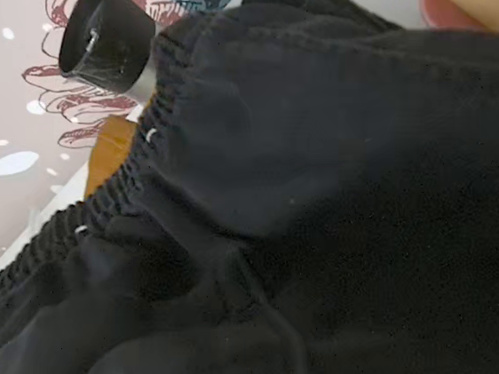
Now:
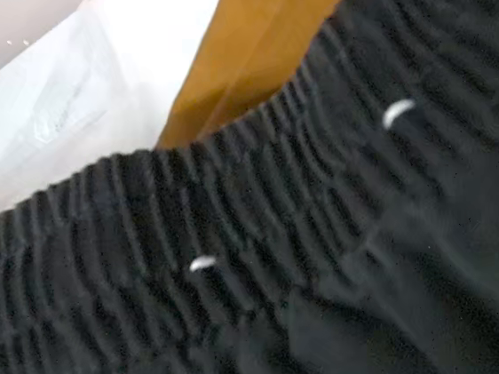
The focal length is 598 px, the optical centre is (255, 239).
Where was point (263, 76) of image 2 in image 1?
hidden
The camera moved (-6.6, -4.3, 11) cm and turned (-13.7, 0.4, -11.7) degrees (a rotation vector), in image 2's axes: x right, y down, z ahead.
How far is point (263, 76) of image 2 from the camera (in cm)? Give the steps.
Match in image 1: hidden, so can't triangulate
Estimated depth ≈ 15.0 cm
